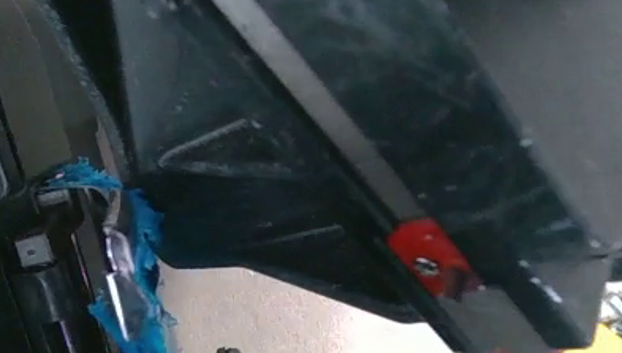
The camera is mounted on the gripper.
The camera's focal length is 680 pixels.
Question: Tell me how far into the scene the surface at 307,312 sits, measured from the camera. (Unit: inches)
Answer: 9.3 inches.

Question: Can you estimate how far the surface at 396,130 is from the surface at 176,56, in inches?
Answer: 2.0 inches.

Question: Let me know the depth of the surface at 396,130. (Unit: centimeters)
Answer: 5.0 centimeters.

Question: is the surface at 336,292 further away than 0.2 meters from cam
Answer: Nope.

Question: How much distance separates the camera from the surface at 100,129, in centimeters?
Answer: 20.7 centimeters.

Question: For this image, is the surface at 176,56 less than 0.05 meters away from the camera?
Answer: Nope.

